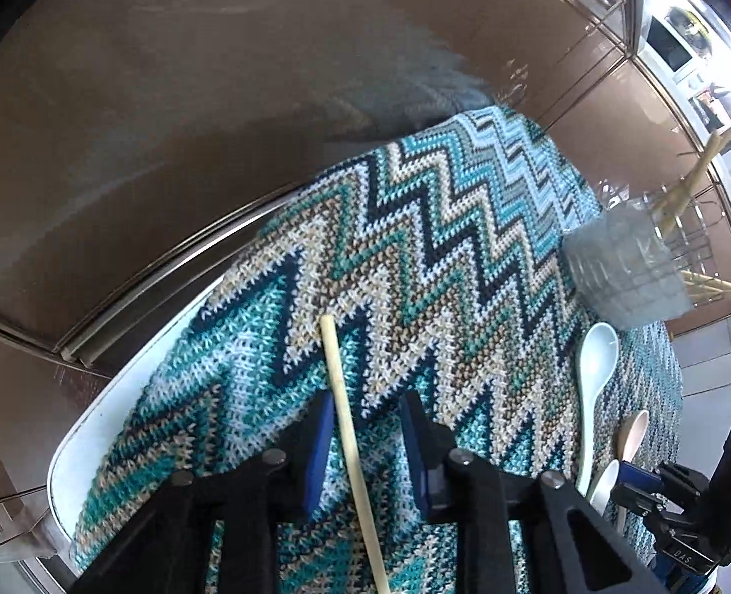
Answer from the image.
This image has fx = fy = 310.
### Camera distance of point (292, 235)?
13.3 centimeters

### Along the optical axis, what's the offset from point (620, 344) to point (592, 110)?
38.4 centimeters

### distance camera point (371, 334)
13.7 centimeters

### Find the real distance, not the image one, between point (592, 110) and point (292, 235).
103.0 centimeters

### Compute the depth difference, point (406, 137) minus point (153, 401).
11.2 centimeters

### In this picture, how far from the camera is point (343, 386)?
12.1 centimeters

### How distant is point (406, 137) from point (343, 386)?
18.0 centimeters

